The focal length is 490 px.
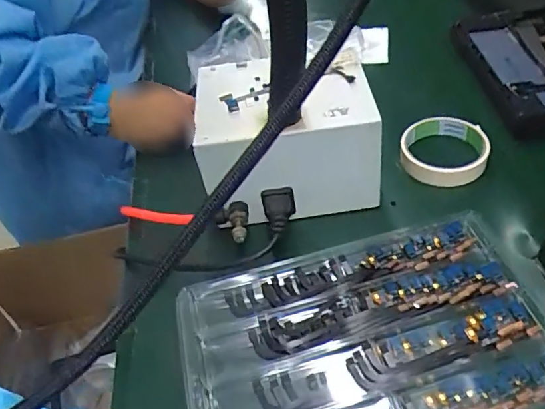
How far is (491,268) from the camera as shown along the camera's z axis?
0.393 meters

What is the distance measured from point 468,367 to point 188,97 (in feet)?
1.295

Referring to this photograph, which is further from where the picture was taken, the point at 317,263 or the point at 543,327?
the point at 317,263

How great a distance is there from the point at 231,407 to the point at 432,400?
0.141 meters

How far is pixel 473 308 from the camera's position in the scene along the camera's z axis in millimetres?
372

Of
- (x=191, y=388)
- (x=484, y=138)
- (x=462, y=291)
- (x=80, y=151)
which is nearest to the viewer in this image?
(x=191, y=388)

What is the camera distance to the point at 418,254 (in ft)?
1.366

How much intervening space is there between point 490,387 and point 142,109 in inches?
18.32

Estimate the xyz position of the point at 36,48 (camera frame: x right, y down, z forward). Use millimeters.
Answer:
(-263, -174, 567)

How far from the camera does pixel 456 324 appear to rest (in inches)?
14.47

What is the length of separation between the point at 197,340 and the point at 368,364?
134mm

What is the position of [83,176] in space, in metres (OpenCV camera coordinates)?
(-0.271, -0.040, 0.728)

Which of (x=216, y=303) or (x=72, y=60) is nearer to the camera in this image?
(x=216, y=303)

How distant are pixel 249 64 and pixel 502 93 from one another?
0.297 metres

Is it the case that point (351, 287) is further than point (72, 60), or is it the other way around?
point (72, 60)

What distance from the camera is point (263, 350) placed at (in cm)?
37.9

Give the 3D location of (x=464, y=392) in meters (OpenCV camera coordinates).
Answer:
(0.133, 0.130, 0.335)

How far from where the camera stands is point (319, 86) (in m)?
0.452

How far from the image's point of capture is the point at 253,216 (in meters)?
0.477

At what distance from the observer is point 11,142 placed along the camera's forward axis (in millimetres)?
708

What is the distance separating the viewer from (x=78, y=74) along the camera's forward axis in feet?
1.894

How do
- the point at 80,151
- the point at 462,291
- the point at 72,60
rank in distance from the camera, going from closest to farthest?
1. the point at 462,291
2. the point at 72,60
3. the point at 80,151

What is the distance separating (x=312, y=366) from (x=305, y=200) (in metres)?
0.158
